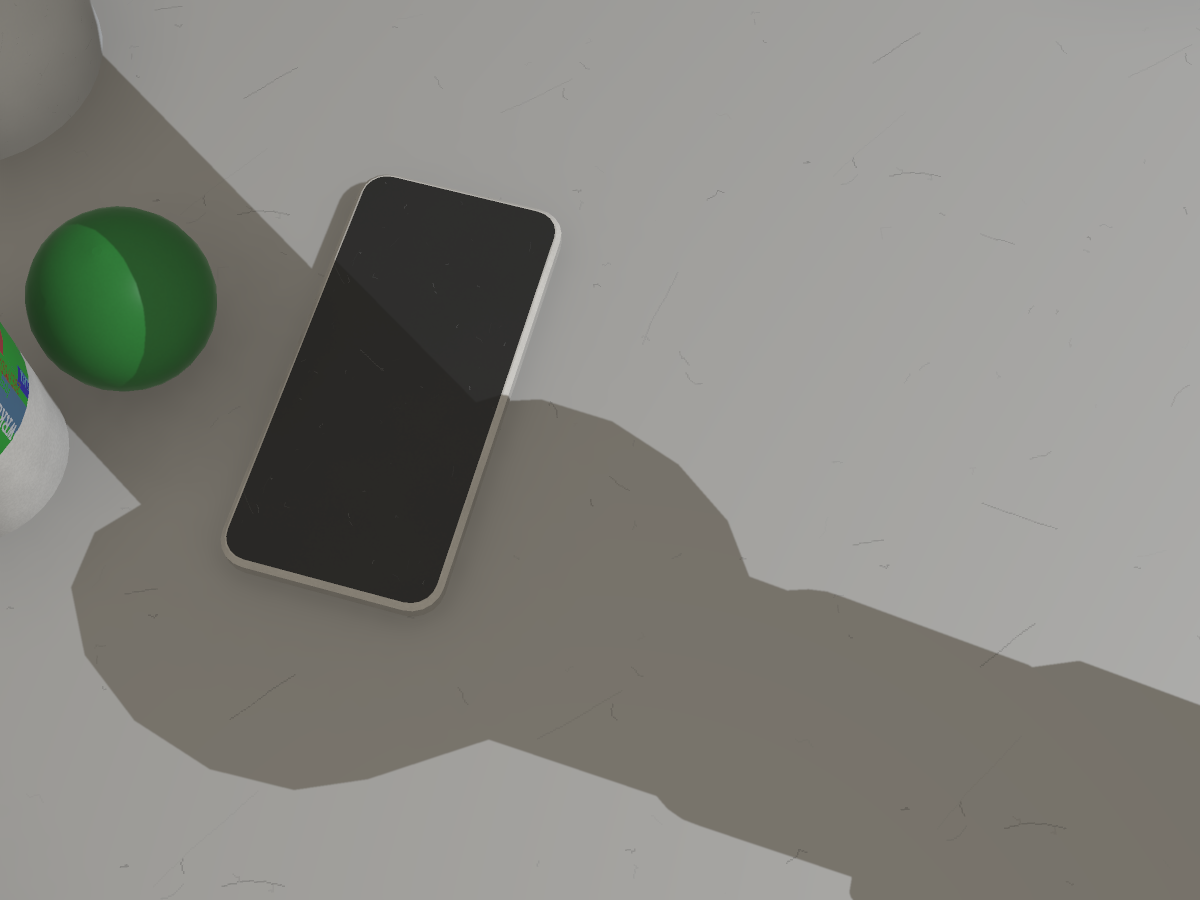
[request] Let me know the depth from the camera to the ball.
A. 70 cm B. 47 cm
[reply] B
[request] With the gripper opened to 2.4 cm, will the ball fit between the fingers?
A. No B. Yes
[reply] A
